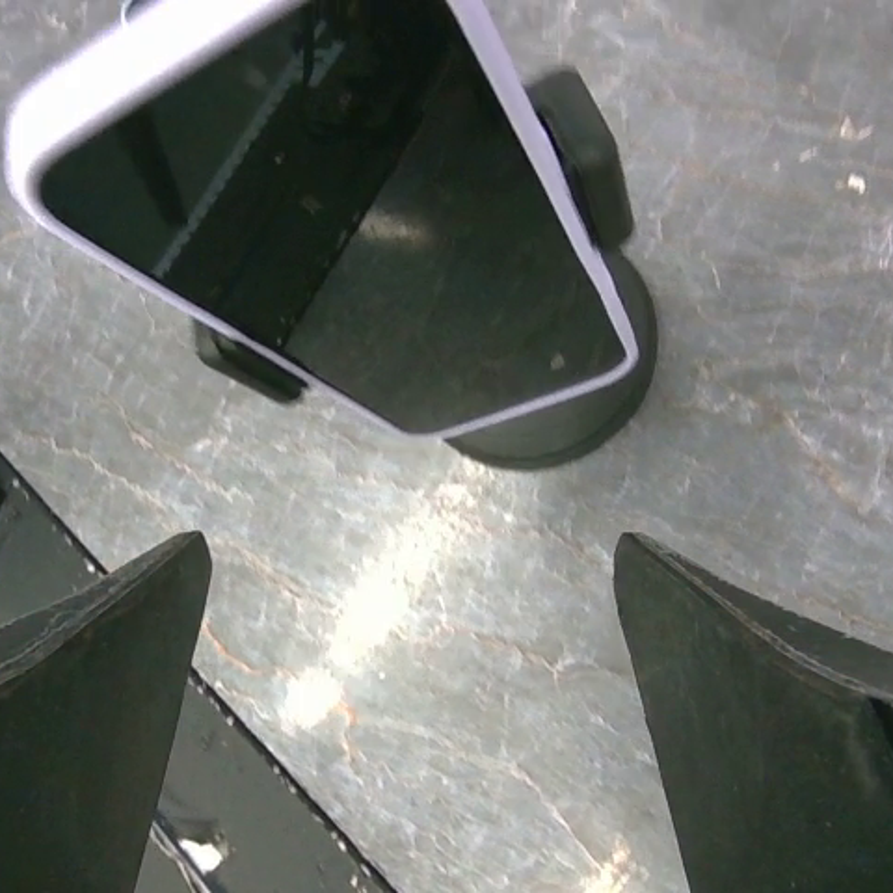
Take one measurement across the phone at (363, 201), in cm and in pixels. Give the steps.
Actual size ≈ 7.4 cm
Opposite edges: (158, 293), (540, 122)
Size in the image = √((540 − 158)² + (293 − 122)²) = 419 px
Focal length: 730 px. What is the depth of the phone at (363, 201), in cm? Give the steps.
Depth = focal length × actual size ÷ size in the image = 730 × 7.4 ÷ 419 = 12.9 cm
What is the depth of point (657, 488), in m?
0.300
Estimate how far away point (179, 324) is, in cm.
39.5
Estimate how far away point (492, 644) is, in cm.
31.0
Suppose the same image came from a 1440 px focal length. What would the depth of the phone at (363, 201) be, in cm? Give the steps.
Depth = focal length × actual size ÷ size in the image = 1440 × 7.4 ÷ 419 = 25.4 cm
